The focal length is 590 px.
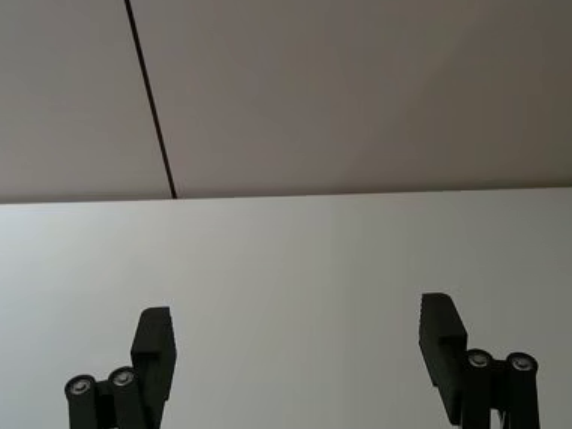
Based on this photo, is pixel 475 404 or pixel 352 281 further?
pixel 352 281

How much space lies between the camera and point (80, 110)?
0.536 metres

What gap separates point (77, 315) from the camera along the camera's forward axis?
0.487 m

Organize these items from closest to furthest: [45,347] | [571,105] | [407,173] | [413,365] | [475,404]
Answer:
[475,404], [413,365], [45,347], [571,105], [407,173]

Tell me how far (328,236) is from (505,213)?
0.163m

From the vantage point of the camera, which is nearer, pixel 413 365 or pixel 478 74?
pixel 413 365

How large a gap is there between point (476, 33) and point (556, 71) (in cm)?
7.8

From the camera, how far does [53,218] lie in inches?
22.84

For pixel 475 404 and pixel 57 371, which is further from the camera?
pixel 57 371

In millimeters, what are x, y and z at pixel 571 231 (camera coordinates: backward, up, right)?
(-517, -15, 248)

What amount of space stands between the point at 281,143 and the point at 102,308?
0.213 metres

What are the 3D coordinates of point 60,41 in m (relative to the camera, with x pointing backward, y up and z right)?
(-0.489, 0.148, -0.192)

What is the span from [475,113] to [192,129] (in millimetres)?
254

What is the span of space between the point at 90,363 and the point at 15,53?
0.271 metres

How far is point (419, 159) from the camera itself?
0.551 metres

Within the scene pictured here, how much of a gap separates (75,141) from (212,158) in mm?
132

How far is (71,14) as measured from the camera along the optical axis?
47.2cm

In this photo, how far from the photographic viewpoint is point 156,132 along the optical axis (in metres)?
0.549

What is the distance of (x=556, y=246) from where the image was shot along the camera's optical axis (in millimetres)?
507

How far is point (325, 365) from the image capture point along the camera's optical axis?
1.431 feet

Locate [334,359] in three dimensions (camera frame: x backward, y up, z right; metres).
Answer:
(-0.440, -0.105, 0.035)

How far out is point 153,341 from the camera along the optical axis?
159mm

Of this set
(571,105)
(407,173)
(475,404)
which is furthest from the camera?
(407,173)
